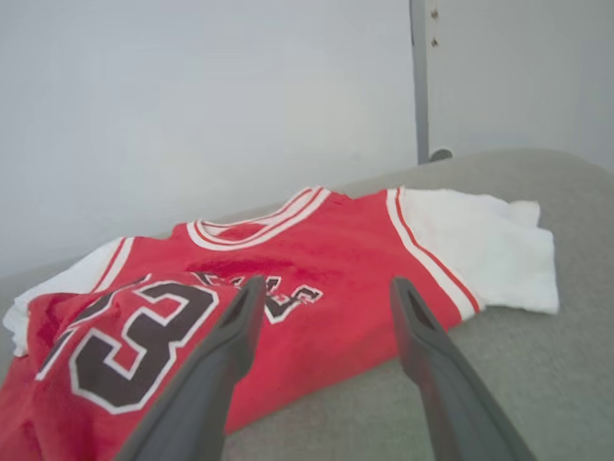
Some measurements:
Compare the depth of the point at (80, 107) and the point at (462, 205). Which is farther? the point at (80, 107)
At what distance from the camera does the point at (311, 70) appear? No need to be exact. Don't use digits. forty-six centimetres
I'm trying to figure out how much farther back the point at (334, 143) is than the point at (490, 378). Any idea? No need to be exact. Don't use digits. thirty-five centimetres
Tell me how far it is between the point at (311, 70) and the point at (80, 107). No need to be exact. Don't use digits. thirty-three centimetres
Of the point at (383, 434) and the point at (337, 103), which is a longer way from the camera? the point at (337, 103)
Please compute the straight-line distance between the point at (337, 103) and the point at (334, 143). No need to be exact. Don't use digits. six centimetres
